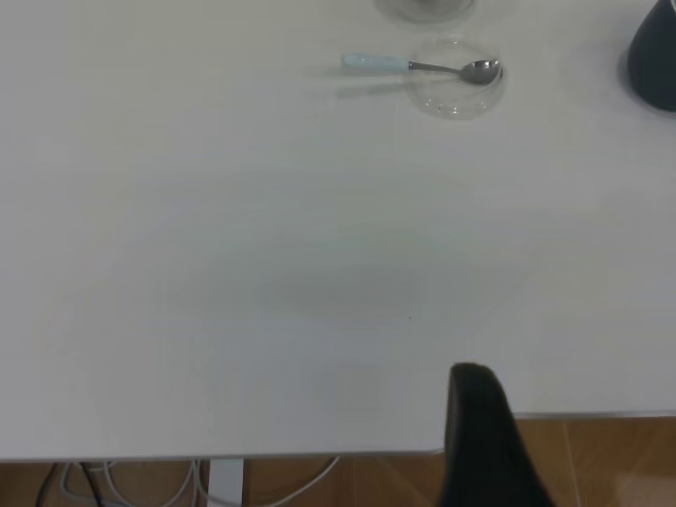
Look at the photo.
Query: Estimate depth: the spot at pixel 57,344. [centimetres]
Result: 47.4 centimetres
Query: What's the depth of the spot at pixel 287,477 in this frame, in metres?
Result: 1.168 metres
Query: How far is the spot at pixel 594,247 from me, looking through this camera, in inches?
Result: 19.8 inches
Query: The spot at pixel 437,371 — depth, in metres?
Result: 0.461 metres
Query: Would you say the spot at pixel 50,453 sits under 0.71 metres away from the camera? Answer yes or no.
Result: Yes
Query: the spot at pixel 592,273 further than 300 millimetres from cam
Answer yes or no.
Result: Yes
